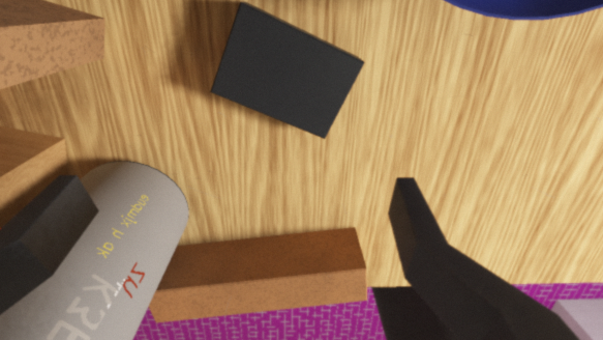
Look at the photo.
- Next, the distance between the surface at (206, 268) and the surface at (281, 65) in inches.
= 5.2
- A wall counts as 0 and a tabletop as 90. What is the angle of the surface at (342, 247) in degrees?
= 0
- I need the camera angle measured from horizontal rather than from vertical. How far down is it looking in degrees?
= 60
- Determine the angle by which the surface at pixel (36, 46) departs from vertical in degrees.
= 0
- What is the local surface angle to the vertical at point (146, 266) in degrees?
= 0
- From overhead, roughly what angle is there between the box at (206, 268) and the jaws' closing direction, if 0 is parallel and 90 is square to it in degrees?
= 5
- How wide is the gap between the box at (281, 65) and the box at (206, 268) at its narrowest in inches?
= 3.0
